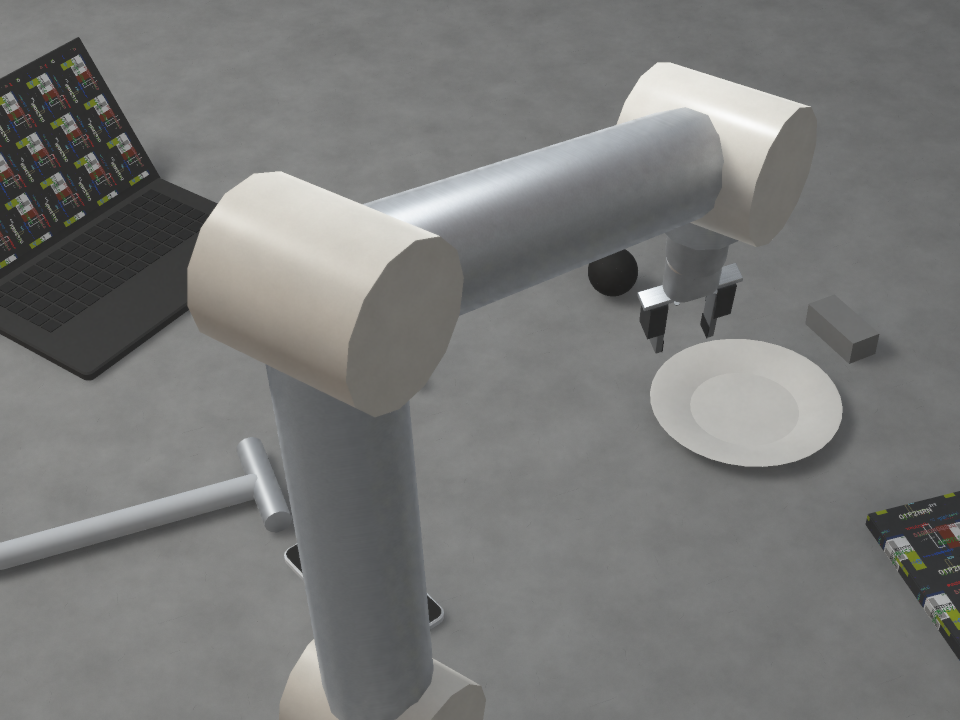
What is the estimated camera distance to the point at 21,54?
2122mm

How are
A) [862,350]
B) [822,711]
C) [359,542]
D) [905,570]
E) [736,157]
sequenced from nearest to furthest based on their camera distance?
[359,542]
[736,157]
[822,711]
[905,570]
[862,350]

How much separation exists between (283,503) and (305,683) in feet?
1.15

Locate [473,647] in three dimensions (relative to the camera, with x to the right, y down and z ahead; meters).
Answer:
(-0.006, 0.253, 1.295)

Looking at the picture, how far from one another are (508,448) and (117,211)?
624 mm

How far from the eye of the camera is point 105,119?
5.922 ft

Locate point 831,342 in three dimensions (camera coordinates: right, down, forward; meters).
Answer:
(0.381, -0.019, 1.593)

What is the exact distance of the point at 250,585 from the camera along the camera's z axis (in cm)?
135.4

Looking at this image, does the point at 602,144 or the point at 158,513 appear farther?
the point at 158,513

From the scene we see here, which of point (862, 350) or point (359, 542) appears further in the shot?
point (862, 350)

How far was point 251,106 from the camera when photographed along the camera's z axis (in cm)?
200.1

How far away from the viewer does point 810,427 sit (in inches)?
58.53

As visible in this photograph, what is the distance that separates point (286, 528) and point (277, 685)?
7.24 inches

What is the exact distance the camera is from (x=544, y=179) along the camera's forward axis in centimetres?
90.6

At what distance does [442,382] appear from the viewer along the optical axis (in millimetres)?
1564

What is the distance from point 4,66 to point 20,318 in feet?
2.01

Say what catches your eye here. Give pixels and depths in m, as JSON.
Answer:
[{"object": "plate", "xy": [746, 402], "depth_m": 1.526}, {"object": "block", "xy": [842, 329], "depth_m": 1.575}]

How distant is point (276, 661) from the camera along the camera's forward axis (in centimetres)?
128.7
